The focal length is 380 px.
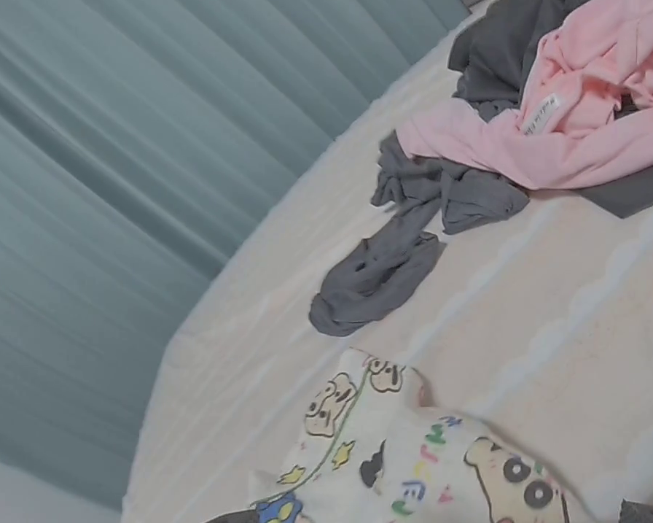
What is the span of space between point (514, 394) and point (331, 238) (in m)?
0.381

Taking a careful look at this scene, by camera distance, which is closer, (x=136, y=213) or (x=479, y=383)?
(x=479, y=383)

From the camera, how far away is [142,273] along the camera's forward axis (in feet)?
4.805

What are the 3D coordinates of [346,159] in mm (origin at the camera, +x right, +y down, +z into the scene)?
(37, -214, 802)

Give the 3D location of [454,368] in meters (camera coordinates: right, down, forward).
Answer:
(0.072, 0.061, 0.201)

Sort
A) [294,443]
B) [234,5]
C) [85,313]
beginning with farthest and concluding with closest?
[85,313]
[234,5]
[294,443]

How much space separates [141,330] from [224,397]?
1.245 m

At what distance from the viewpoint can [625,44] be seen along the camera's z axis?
6.39 inches

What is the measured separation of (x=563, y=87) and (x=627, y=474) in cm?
22.7

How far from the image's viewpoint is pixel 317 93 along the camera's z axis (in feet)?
4.412

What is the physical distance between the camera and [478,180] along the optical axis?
0.863ft

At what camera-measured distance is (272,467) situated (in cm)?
28.8

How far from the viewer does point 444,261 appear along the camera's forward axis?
27.9cm

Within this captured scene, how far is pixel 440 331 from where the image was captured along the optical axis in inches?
9.14

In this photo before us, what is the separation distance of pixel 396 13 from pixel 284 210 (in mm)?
907

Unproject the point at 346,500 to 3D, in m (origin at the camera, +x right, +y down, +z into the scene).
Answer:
(0.006, 0.139, 0.195)

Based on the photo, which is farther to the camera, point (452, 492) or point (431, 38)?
point (431, 38)

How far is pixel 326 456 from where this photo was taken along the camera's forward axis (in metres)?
0.237

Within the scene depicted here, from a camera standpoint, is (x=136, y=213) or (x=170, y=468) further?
(x=136, y=213)

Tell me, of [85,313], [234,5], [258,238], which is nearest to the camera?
[258,238]

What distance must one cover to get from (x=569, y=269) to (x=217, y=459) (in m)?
0.395

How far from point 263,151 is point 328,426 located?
1.261 meters

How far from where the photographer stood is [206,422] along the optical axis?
1.591ft
